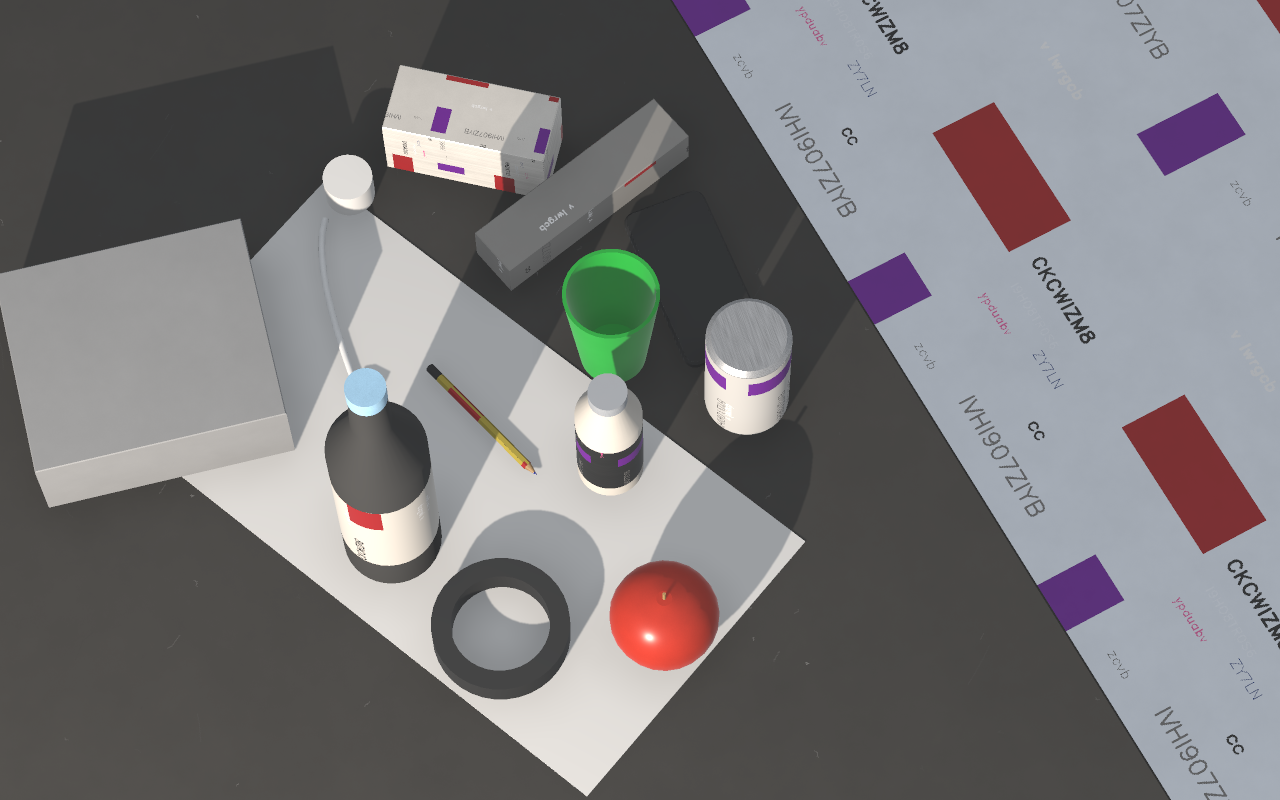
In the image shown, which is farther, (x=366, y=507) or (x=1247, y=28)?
(x=1247, y=28)

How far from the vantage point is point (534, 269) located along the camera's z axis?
3209 millimetres

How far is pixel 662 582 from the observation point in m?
3.03

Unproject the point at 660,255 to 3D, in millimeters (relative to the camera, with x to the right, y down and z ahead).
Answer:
(16, -115, 3212)

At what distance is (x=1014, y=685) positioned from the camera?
10.108ft

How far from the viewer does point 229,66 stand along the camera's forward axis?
3.29 metres

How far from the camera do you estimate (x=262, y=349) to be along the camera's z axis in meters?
3.11

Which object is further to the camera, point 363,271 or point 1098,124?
point 1098,124

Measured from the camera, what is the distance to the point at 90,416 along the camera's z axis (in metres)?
3.09

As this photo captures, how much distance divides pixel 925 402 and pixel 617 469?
923 mm

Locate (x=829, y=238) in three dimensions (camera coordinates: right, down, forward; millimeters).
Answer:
(189, -161, 4034)

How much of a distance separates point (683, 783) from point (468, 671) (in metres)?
0.18

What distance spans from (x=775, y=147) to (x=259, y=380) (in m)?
1.09

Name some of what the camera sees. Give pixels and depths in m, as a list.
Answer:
- bottle (609, 436): 3.040 m
- cup (611, 311): 3.177 m

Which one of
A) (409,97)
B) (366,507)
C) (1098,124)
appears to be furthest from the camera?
(1098,124)

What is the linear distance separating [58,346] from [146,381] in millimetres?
75

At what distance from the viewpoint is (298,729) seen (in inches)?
120.96

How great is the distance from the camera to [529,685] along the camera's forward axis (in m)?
3.06
